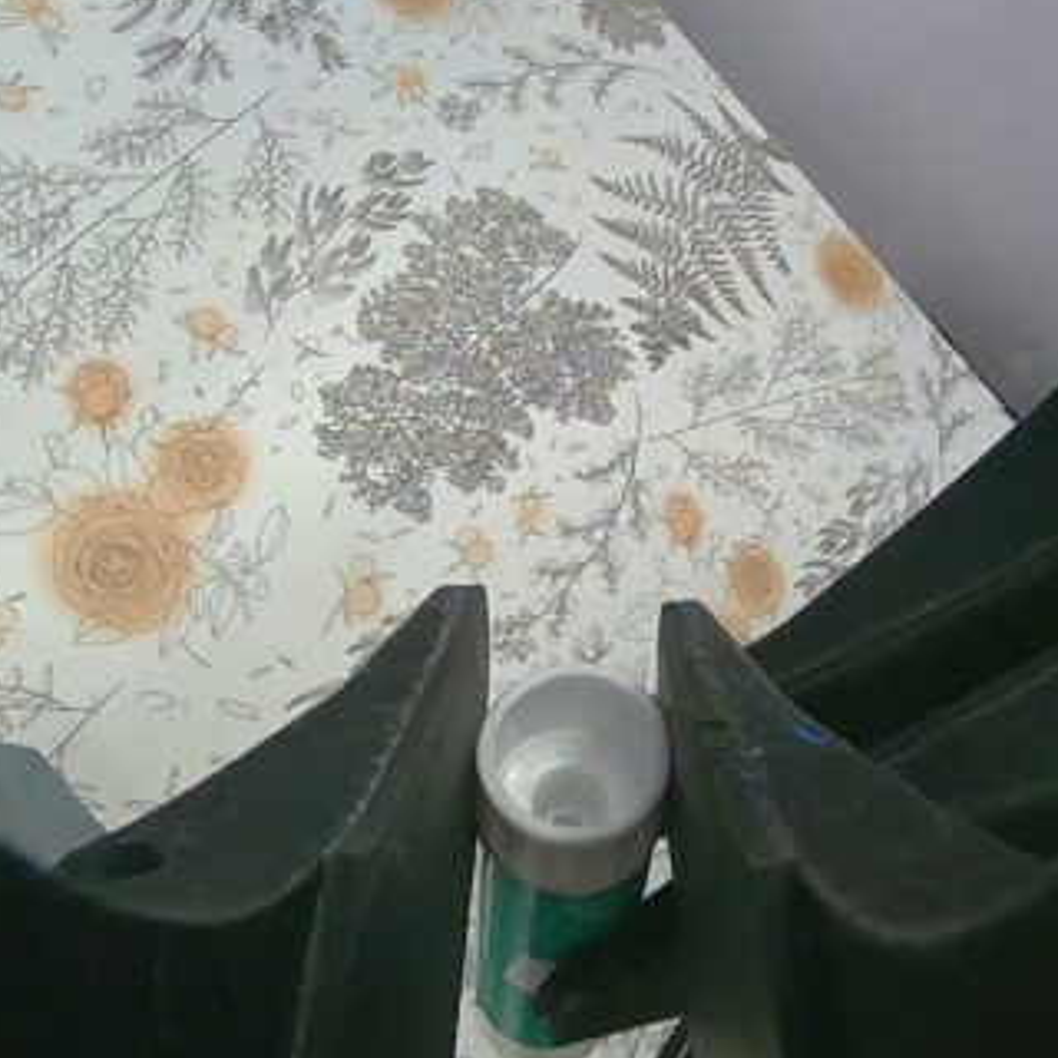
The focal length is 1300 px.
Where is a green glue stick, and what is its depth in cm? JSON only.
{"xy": [576, 738], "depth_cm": 12.8}
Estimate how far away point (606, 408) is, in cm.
51.0
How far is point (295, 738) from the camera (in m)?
0.10
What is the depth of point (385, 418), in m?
0.46
